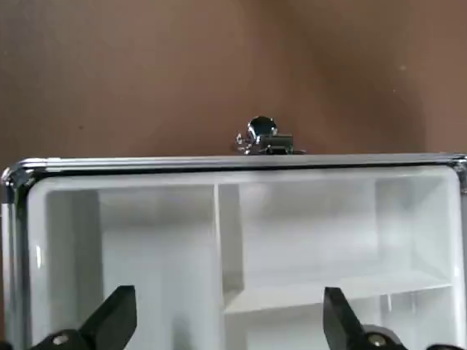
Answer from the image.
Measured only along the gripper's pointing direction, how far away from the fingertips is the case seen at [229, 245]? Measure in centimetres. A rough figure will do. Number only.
4
